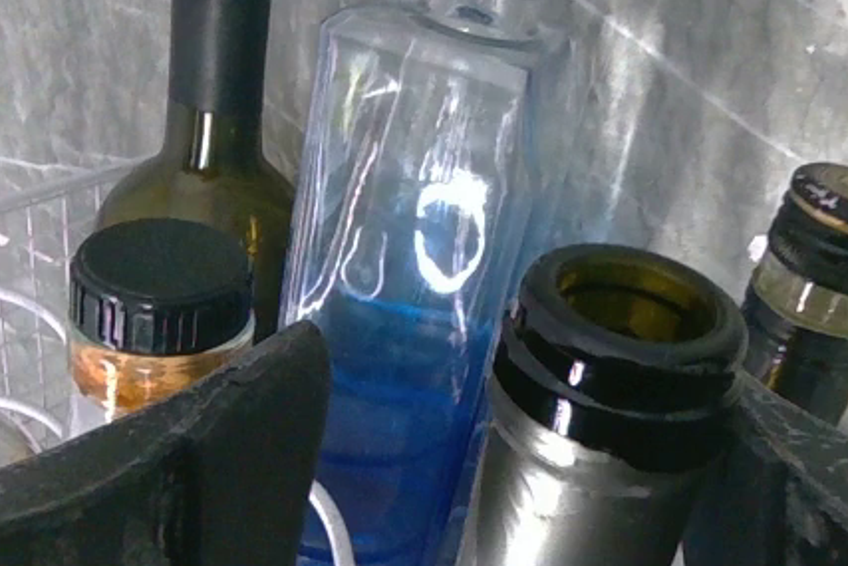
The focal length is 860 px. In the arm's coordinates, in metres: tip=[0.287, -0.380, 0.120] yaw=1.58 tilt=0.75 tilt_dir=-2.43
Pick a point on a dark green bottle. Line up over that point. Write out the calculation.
Dark green bottle: pixel (217, 72)
Spot straight below the gripper: (714, 186)
Error right in the picture: about -0.137 m
Error up in the picture: about 0.025 m
Picture right, in the arm's axes = (cos(yaw), sin(yaw)) = (cos(1.58), sin(1.58)) = (-0.009, 1.000)
Picture up, in the arm's axes = (-sin(yaw), cos(yaw)) = (-1.000, -0.009)
Move = error right * picture right + error up * picture up = -0.137 * (-0.009, 1.000) + 0.025 * (-1.000, -0.009) = (-0.024, -0.137) m
New position = tip + move = (0.287, -0.380) + (-0.024, -0.137) = (0.263, -0.517) m
Distance to move = sqrt((-0.024)^2 + (-0.137)^2) = 0.139 m
Lined up before moving (within 0.02 m)? 0.139 >= 0.02, so no
